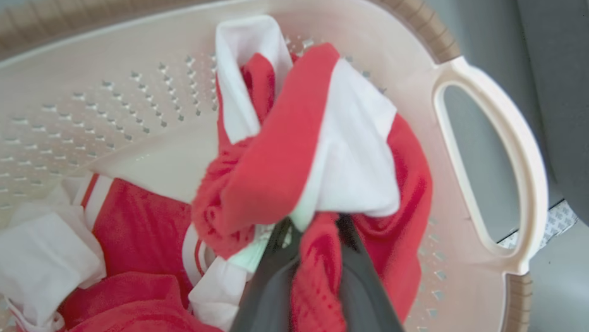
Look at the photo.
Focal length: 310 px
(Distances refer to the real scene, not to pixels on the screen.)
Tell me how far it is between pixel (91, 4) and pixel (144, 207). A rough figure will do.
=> approx 153 mm
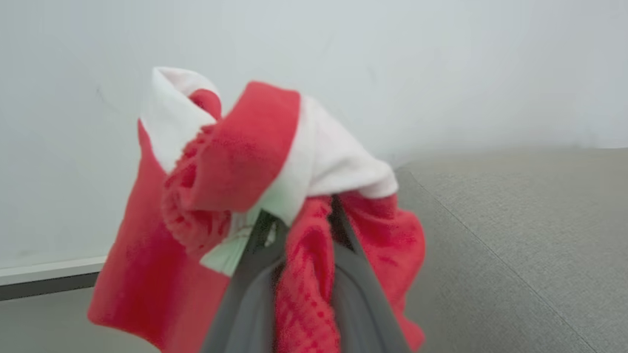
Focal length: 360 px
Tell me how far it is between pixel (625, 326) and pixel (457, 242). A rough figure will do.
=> approx 197 mm
